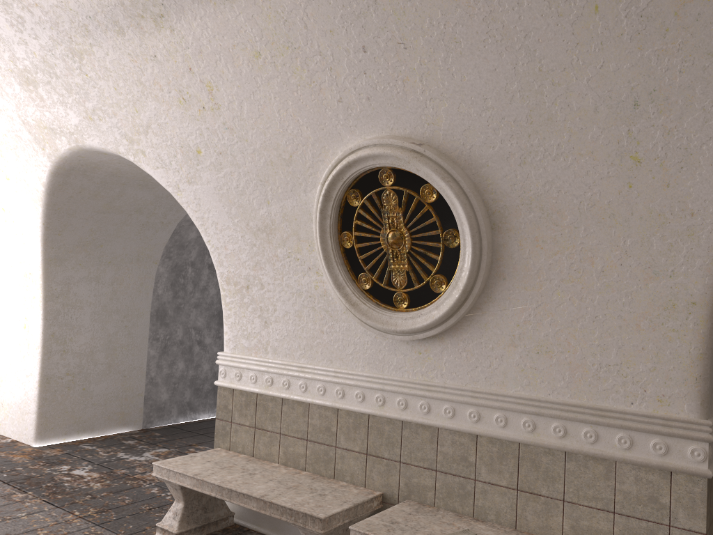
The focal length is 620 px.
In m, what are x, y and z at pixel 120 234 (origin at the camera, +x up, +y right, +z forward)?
(0.37, -2.60, 6.82)

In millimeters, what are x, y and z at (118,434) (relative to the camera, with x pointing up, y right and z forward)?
(-1905, -2717, 7056)

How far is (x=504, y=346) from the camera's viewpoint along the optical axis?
345cm

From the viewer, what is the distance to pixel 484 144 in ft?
10.7

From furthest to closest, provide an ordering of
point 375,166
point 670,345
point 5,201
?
point 5,201, point 375,166, point 670,345

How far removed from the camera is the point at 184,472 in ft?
13.3

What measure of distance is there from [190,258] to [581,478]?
5.72 meters

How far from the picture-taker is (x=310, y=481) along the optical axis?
401 centimetres

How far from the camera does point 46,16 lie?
427 cm

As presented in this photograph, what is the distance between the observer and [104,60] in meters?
4.38

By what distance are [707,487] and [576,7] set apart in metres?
2.26

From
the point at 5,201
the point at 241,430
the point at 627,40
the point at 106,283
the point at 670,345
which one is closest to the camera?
the point at 627,40

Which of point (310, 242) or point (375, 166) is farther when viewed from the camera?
point (310, 242)

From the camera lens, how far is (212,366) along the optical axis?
8.24m

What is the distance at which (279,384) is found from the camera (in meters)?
4.43

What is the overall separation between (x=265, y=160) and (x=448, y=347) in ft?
5.69

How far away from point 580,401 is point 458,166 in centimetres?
140

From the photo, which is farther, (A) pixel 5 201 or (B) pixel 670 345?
(A) pixel 5 201

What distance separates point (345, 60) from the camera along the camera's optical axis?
135 inches

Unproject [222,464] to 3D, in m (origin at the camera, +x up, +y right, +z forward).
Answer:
(-1.37, -0.93, 4.29)

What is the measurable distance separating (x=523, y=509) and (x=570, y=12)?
2513 mm

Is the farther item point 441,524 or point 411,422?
point 411,422

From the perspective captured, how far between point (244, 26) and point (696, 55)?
2.38 metres
